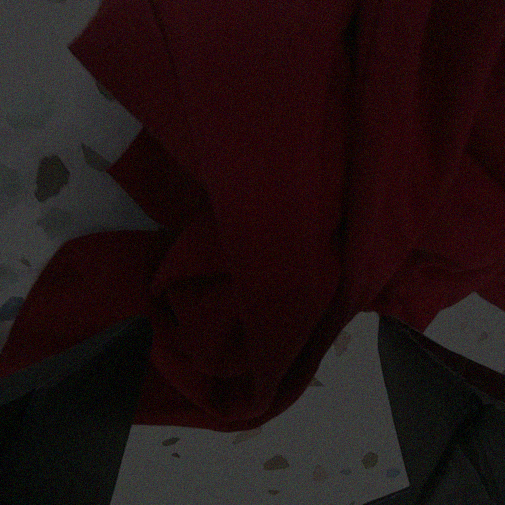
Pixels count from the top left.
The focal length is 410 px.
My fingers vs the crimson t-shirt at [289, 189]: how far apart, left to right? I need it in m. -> 0.01 right
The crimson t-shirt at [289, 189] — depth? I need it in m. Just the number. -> 0.12
